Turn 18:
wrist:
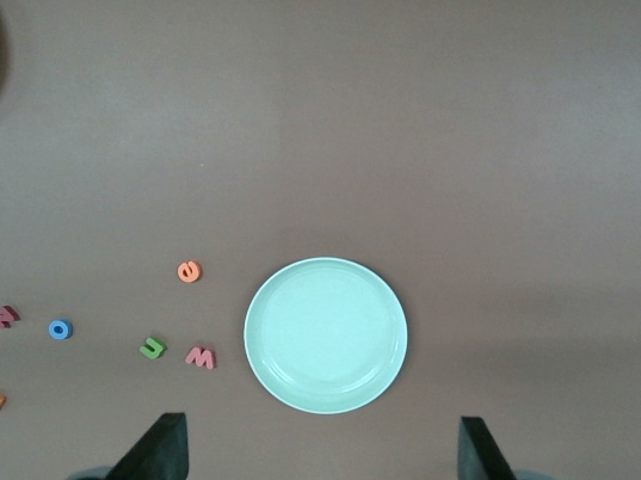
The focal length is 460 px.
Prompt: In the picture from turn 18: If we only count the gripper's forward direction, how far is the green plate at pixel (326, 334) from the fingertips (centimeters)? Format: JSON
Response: {"answer_cm": 41.3}

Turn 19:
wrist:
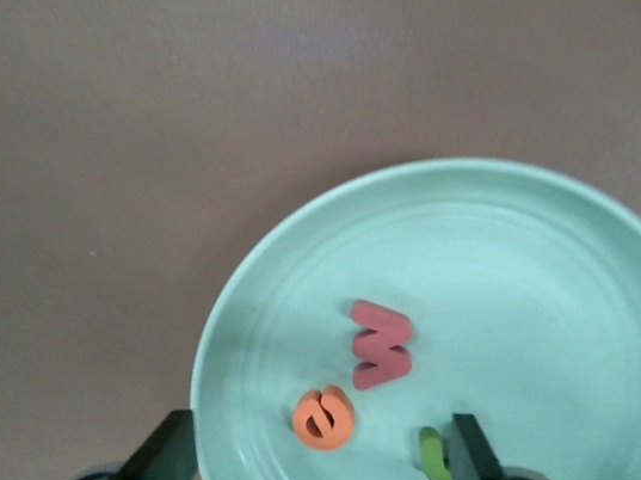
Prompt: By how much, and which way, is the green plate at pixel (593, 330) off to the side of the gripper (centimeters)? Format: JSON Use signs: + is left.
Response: {"left_cm": -10.6}

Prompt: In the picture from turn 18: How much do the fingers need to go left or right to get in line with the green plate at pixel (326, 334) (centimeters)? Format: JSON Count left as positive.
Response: {"left_cm": 2.4}

